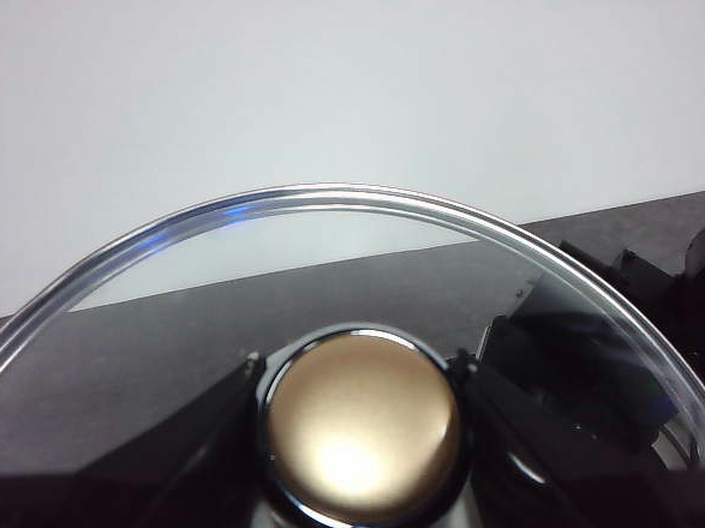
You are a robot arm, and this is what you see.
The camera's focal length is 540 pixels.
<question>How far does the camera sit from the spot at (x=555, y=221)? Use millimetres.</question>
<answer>Looks like 1005 millimetres.</answer>
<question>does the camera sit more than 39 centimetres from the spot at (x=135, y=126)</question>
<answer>Yes.</answer>
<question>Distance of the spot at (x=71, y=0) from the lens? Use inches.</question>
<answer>24.9 inches from the camera.</answer>
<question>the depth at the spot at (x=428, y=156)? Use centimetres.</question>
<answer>Roughly 87.4 centimetres.</answer>
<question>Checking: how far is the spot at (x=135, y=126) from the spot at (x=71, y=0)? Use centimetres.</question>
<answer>15.7 centimetres</answer>
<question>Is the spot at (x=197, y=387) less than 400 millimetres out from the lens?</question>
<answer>No.</answer>
